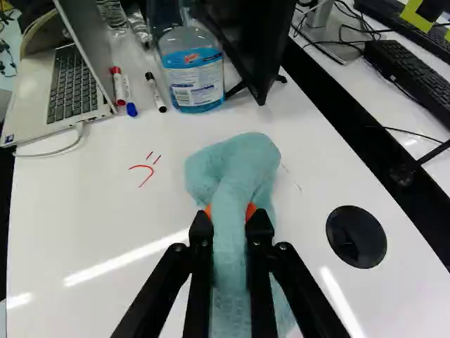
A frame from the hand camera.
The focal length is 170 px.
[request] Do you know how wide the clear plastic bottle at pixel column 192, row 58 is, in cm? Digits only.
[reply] 9.5
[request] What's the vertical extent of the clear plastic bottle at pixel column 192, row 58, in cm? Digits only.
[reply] 13.8
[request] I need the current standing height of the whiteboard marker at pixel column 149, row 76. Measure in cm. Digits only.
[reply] 1.6
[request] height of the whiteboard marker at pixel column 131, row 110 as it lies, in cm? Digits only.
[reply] 1.5
